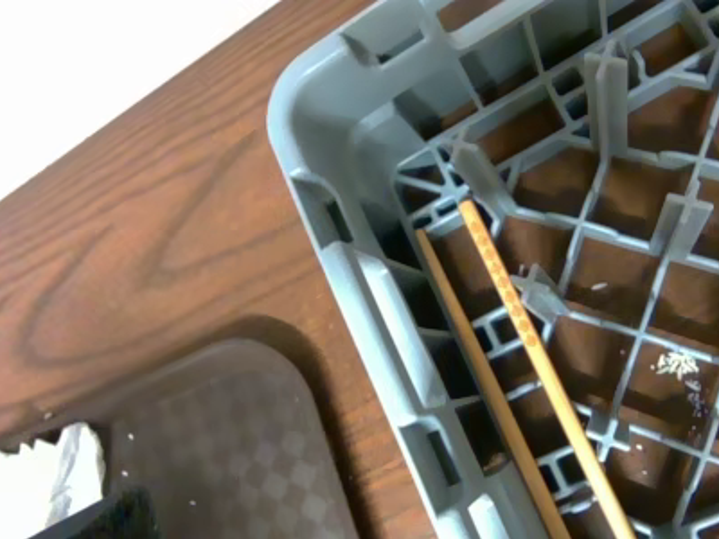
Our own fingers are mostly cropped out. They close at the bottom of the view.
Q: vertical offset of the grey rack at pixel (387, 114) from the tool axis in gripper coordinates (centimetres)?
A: The TCP, moving up or down in the gripper's own frame to center on the grey rack at pixel (387, 114), needs to go 4.8 cm up.
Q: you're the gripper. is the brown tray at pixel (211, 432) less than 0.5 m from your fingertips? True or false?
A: true
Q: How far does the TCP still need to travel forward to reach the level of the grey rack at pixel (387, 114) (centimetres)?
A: Something like 18.7 cm.
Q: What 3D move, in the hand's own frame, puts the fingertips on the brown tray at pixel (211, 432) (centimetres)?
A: Move the gripper 12.4 cm left, 11.7 cm down and 19.2 cm forward.
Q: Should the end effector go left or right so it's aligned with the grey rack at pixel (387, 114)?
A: Left!
